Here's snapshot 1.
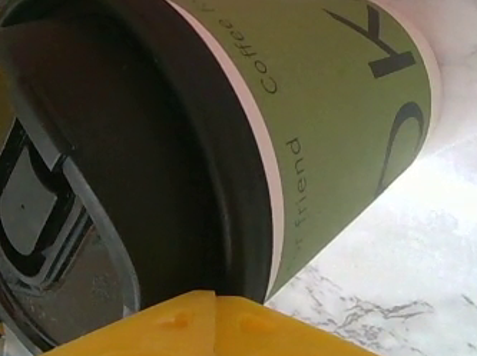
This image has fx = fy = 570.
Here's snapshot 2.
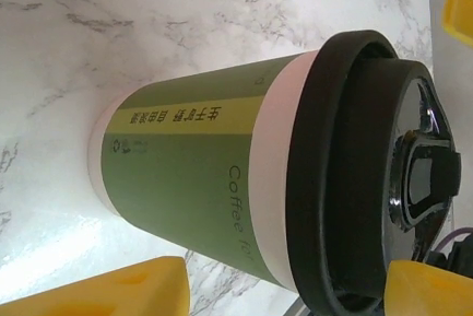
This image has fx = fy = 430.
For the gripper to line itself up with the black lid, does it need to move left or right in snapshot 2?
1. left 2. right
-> 2
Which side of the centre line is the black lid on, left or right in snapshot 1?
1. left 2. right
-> 1
